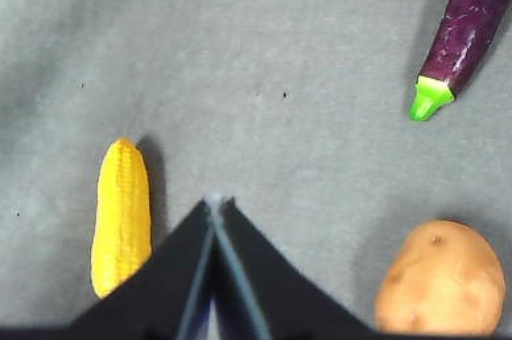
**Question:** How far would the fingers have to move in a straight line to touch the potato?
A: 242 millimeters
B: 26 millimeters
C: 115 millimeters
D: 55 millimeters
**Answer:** A

